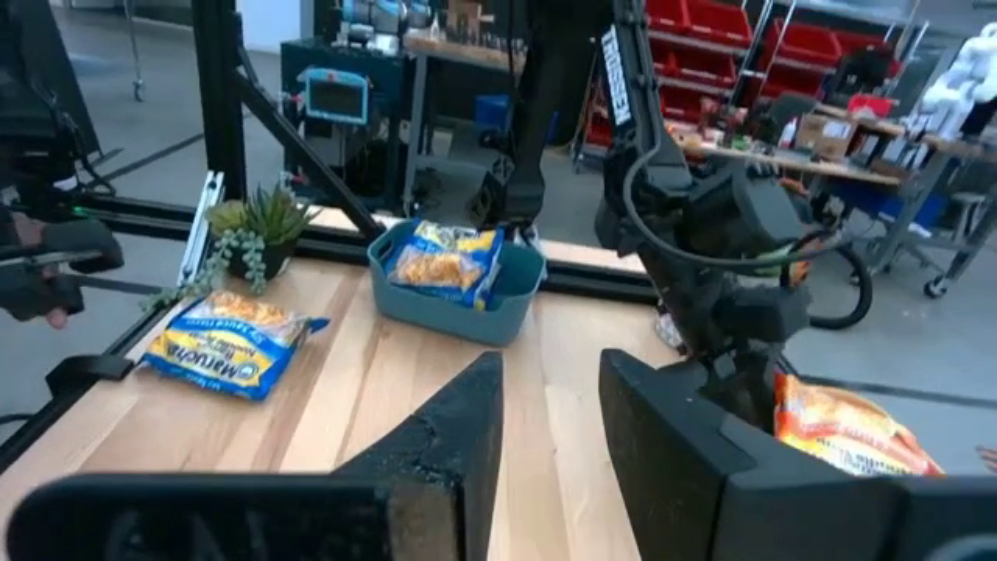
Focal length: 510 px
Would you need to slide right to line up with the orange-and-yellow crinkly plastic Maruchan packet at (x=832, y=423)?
yes
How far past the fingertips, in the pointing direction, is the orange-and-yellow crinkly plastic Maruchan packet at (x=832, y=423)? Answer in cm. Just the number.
25.1
